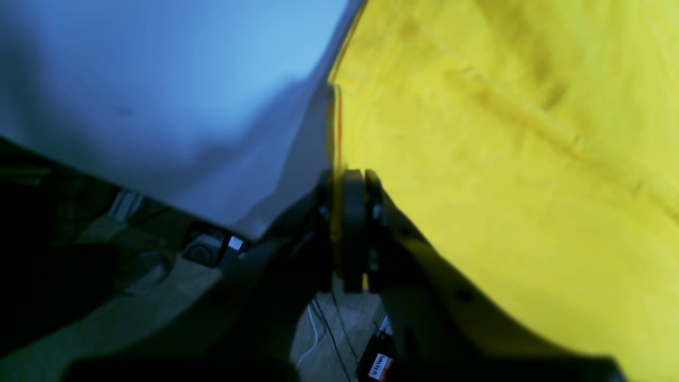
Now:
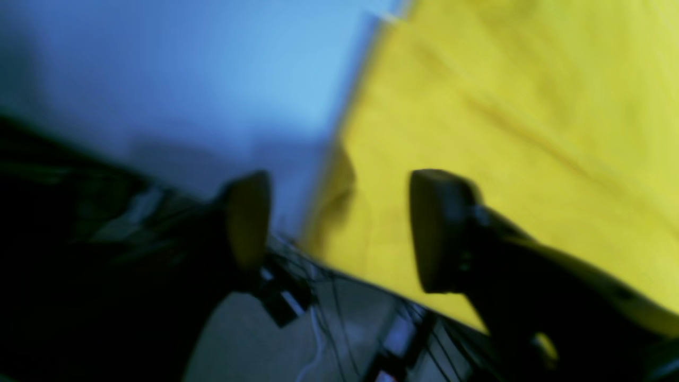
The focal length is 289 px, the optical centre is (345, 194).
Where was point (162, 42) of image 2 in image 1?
[93, 25]
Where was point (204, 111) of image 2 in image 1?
[146, 101]
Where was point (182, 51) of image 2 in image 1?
[116, 34]
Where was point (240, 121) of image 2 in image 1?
[187, 110]
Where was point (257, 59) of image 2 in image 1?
[201, 38]
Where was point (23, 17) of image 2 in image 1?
out of view
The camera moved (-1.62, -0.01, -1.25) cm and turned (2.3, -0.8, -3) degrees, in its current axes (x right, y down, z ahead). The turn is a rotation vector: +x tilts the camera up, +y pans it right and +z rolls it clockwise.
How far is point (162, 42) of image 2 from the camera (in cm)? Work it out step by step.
Same point in image 1: (93, 25)
Lens distortion: small
With the camera's turn undone = (93, 25) rotated by (-2.3, 0.8, 3) degrees = (114, 30)
Disparity in x = 114 - 162 = -48 px
Pixels from centre = 114 - 345 = -231 px
Depth = (focal length * move right - pixels from centre * move ahead) / disparity = (289 * (-1.62) - (-231) * (-1.25)) / (-48) = (-468.18 - 288.75) / (-48) = -756.93 / (-48) = 15.8 cm
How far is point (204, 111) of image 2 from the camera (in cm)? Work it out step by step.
Same point in image 1: (146, 101)
Lens distortion: small
With the camera's turn undone = (146, 101) rotated by (-2.3, 0.8, 3) degrees = (159, 105)
Disparity in x = 159 - 204 = -45 px
Pixels from centre = 159 - 345 = -186 px
Depth = (focal length * move right - pixels from centre * move ahead) / disparity = (289 * (-1.62) - (-186) * (-1.25)) / (-45) = (-468.18 - 232.5) / (-45) = -700.68 / (-45) = 15.6 cm
